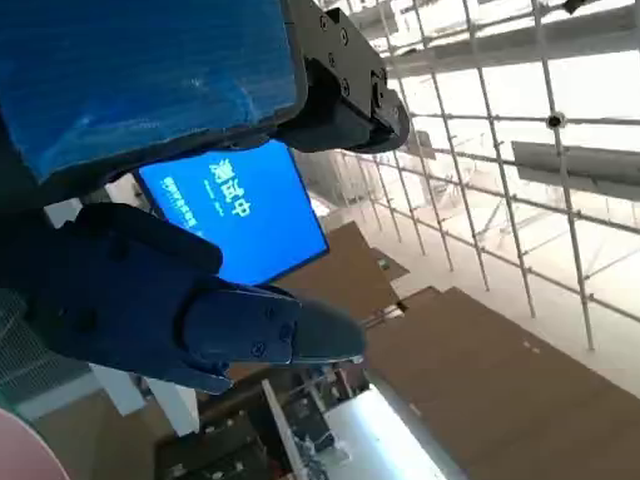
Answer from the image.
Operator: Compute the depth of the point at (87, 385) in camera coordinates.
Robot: Around 4.6 feet
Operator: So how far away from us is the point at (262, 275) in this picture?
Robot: Around 4.2 feet
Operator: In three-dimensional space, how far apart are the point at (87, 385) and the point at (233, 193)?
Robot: Around 2.5 feet
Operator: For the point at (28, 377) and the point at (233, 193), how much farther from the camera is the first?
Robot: Around 0.7 feet
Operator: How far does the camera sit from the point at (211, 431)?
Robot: Around 11.1 feet
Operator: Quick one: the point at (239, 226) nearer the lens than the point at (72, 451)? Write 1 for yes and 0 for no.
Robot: 1
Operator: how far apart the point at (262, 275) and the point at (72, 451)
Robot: Around 5.4 feet
